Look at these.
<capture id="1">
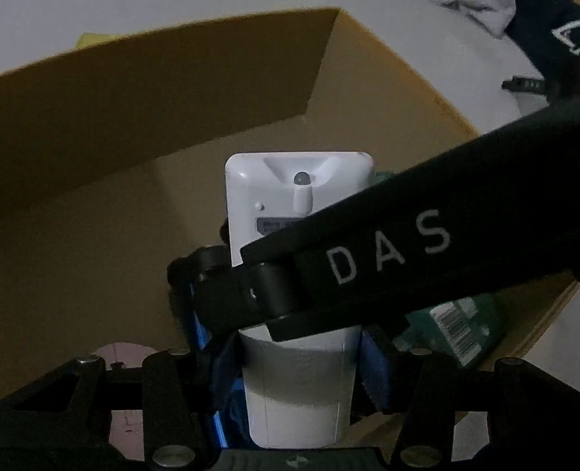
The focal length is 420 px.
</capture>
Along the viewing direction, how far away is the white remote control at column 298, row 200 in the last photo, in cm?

About 10.6 cm.

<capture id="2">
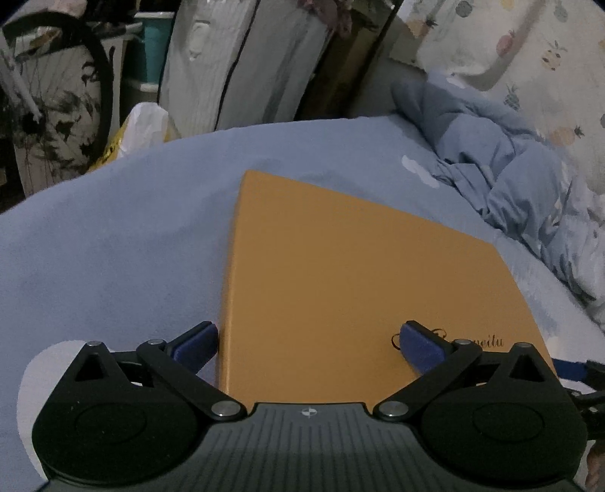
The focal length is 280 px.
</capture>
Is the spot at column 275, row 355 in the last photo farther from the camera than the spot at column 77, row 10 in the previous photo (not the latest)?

Nope.

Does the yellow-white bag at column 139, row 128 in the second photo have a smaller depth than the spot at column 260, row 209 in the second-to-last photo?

Nope.

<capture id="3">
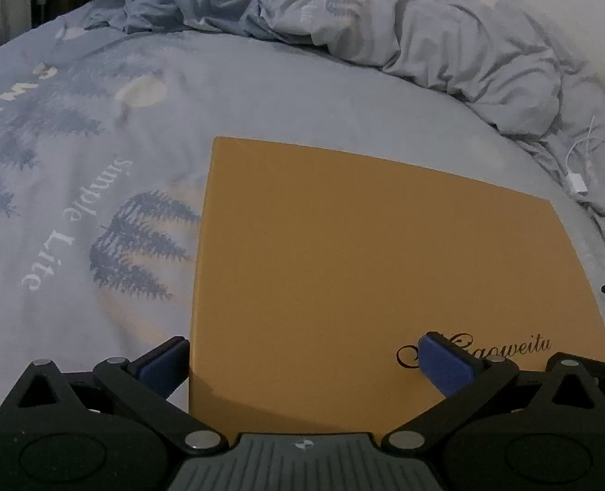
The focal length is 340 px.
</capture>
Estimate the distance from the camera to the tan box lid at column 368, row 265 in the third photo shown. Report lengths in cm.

About 15.9 cm.

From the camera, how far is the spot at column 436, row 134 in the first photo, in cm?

About 26.0 cm.

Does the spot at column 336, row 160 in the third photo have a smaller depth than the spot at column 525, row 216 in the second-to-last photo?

Yep.

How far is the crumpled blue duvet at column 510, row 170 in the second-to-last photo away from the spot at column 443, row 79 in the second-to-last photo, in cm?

About 56.1 cm.

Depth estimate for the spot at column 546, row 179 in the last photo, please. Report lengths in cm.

About 63.0 cm.

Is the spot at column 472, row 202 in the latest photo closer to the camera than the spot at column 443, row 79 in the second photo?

Yep.

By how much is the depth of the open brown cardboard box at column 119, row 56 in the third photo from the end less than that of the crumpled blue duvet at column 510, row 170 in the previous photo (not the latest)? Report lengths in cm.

32.1 cm.

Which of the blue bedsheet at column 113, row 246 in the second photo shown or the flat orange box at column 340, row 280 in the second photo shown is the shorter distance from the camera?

The flat orange box.

